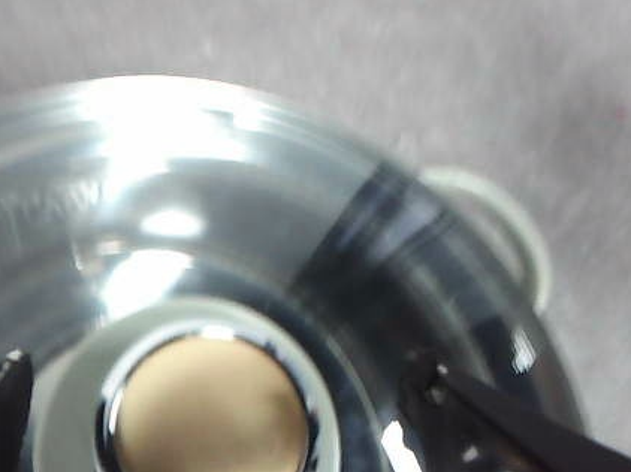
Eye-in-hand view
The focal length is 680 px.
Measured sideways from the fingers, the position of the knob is 0.1 inches to the left.
